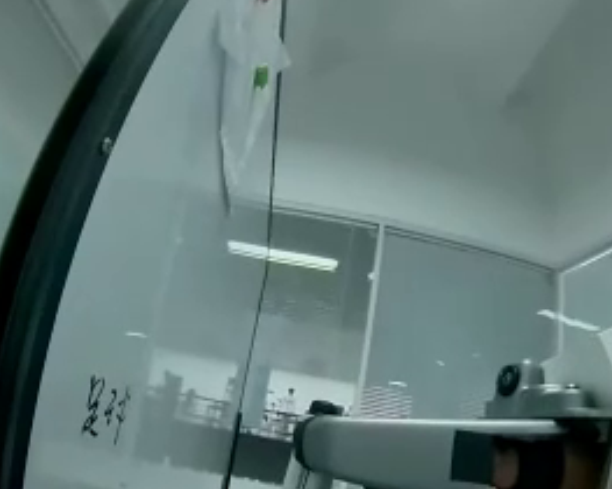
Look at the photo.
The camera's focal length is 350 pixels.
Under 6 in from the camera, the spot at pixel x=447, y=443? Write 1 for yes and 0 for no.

1

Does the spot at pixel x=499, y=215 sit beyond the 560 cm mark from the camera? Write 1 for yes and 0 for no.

0

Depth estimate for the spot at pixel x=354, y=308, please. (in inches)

I'd estimate 79.0 in.

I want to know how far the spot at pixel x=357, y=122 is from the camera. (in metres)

It's 2.544 m away.

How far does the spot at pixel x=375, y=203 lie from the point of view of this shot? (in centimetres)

I'd say 227.8 cm.

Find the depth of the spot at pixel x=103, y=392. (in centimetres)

The spot at pixel x=103, y=392 sits about 12.9 cm away.

